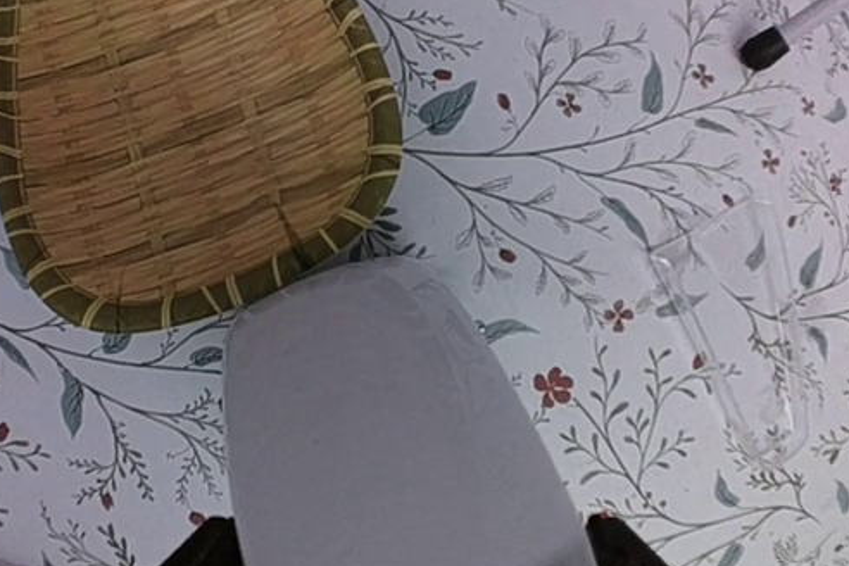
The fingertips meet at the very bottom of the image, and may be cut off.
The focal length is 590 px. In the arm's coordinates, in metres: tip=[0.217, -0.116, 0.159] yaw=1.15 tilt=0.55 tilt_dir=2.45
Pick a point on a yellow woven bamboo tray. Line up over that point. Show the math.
Yellow woven bamboo tray: pixel (195, 118)
Spot straight below the gripper: (355, 401)
Error right in the picture ≈ -0.071 m
Error up in the picture ≈ 0.120 m
Picture right, in the arm's axes = (cos(yaw), sin(yaw)) = (cos(1.15), sin(1.15)) = (0.408, 0.913)
Picture up, in the arm's axes = (-sin(yaw), cos(yaw)) = (-0.913, 0.408)
Move = error right × picture right + error up × picture up = -0.071 × (0.408, 0.913) + 0.120 × (-0.913, 0.408) = (-0.139, -0.016) m
New position = tip + move = (0.217, -0.116) + (-0.139, -0.016) = (0.078, -0.132) m
Distance to move = √((-0.139)² + (-0.016)²) = 0.140 m
Already lined up (within 0.02 m)? 0.140 ≥ 0.02, so no
